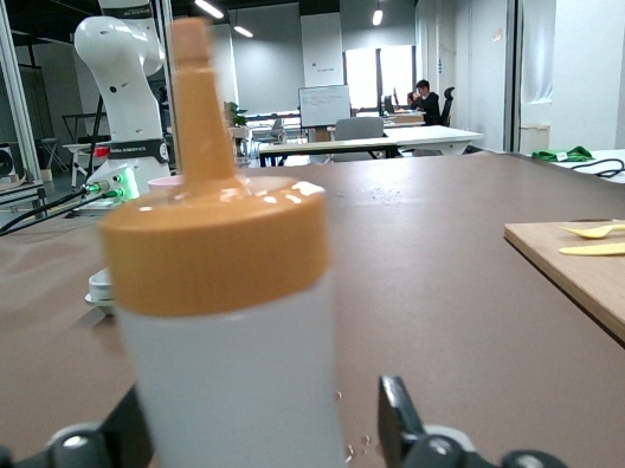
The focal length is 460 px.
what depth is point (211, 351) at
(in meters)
0.088m
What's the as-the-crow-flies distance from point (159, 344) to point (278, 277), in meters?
0.027m
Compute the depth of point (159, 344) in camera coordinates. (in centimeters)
8.9cm
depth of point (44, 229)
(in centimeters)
84.9cm
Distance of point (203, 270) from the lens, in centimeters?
8.1cm
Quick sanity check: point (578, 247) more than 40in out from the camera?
No
